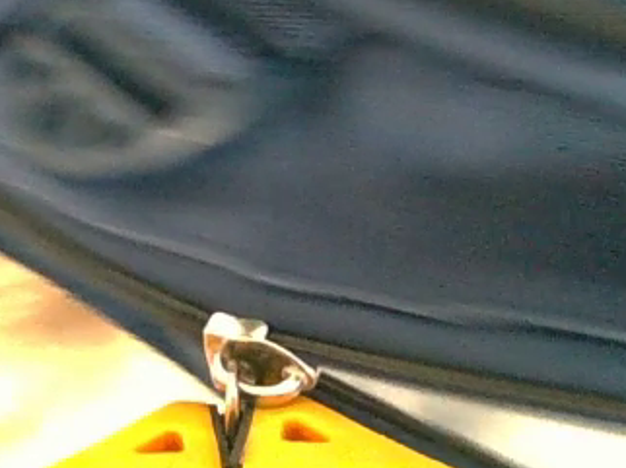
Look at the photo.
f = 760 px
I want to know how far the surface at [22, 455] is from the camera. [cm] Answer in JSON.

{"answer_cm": 19}

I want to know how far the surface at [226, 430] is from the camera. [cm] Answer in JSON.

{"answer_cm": 8}

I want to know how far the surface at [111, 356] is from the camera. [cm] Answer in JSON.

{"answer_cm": 21}

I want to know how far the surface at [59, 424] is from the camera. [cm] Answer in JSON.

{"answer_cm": 20}

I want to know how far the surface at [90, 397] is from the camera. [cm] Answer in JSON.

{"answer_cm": 21}

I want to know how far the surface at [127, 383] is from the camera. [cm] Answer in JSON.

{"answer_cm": 21}

